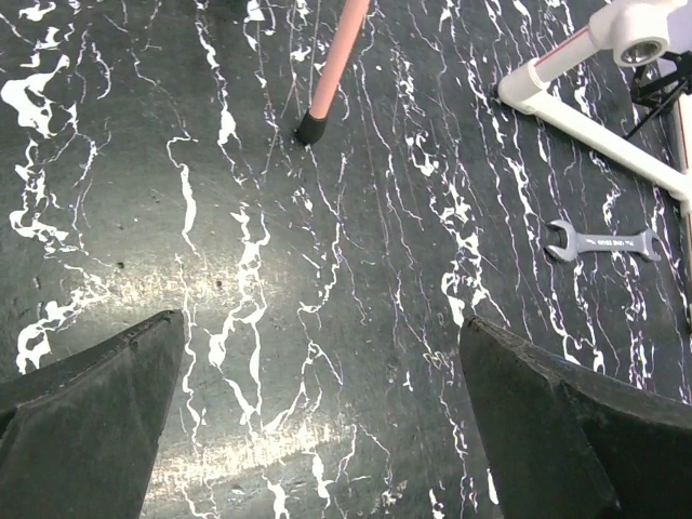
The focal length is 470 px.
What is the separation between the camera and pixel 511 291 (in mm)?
469

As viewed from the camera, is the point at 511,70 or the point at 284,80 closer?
the point at 284,80

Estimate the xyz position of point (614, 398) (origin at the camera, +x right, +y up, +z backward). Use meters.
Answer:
(0.046, -0.024, -0.080)

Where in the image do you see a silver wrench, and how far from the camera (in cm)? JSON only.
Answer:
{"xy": [601, 242], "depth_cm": 55.7}

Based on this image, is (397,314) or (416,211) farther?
(416,211)

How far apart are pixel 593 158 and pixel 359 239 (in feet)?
1.246

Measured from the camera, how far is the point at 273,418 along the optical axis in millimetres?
319

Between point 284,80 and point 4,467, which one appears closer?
point 4,467

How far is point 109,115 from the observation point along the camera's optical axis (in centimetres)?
30.2

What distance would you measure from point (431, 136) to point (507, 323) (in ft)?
0.638

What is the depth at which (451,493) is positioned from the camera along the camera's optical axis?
383mm

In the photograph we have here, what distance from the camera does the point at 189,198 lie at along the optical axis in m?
0.319

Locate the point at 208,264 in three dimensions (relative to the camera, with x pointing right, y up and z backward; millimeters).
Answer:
(-95, -3, -317)

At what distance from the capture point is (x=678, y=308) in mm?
630

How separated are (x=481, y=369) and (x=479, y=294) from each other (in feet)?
1.077

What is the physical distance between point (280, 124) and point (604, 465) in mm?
339

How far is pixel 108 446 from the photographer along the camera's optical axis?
0.096m

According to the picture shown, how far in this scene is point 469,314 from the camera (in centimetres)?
43.3
